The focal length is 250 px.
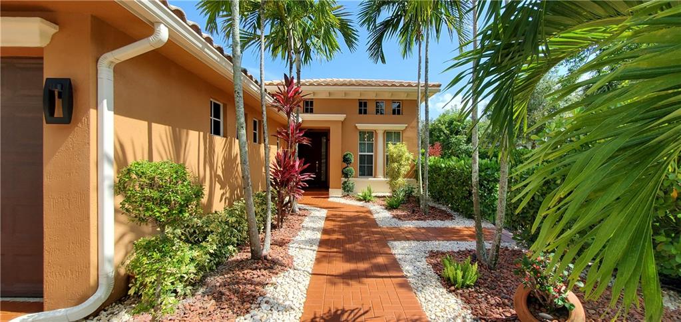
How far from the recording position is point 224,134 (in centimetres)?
588

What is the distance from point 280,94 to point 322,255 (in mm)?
3677

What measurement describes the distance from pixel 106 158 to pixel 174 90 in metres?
1.62

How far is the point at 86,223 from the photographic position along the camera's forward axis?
8.80 feet

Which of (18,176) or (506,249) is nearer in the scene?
(18,176)

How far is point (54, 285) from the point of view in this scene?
2.66m

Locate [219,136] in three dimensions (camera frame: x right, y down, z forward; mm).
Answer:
(-2644, -530, 5508)

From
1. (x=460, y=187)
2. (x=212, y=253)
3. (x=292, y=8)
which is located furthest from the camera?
(x=460, y=187)

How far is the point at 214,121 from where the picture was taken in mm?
5523

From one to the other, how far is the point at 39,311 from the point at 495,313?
200 inches

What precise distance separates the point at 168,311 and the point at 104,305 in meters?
1.01

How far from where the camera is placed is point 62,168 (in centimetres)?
267

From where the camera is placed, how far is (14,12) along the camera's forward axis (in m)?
2.53

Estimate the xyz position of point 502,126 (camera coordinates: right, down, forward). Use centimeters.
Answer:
(138, -30, 215)

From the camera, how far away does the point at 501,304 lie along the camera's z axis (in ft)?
9.87

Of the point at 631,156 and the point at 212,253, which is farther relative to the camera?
the point at 212,253

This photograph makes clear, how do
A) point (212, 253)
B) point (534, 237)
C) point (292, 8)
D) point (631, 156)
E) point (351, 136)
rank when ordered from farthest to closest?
1. point (351, 136)
2. point (292, 8)
3. point (534, 237)
4. point (212, 253)
5. point (631, 156)

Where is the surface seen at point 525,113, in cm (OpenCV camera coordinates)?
(210, -54, 287)

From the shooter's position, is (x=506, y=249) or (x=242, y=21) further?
(x=242, y=21)

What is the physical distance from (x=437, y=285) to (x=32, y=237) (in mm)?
5100

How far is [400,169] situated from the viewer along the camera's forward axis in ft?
32.6

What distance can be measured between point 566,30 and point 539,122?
952 mm

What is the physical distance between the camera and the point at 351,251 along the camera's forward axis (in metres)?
4.92
